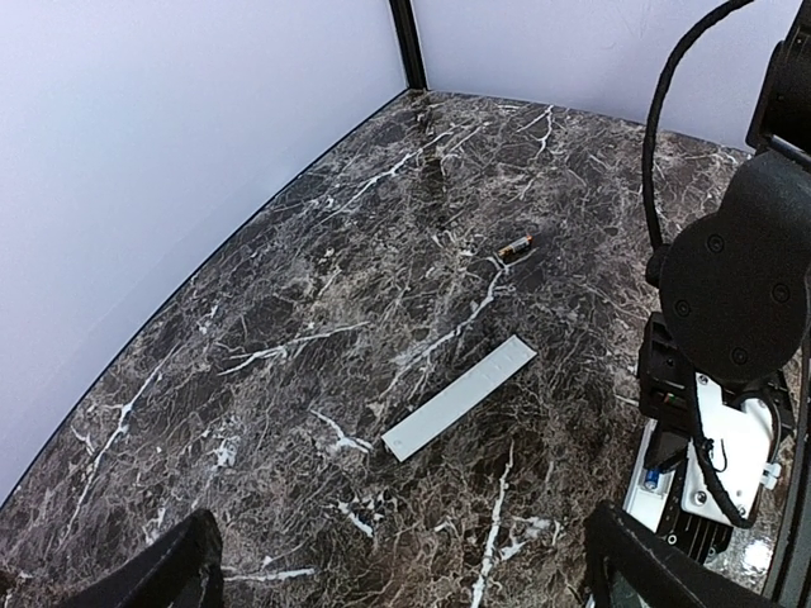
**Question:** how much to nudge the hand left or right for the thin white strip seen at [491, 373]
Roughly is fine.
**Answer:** 0.08 m to the right.

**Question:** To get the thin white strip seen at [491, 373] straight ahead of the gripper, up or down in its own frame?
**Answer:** Down.

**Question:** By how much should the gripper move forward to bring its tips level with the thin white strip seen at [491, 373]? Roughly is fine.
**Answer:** 0.25 m.

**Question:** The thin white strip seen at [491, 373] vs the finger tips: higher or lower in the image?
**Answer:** Higher.

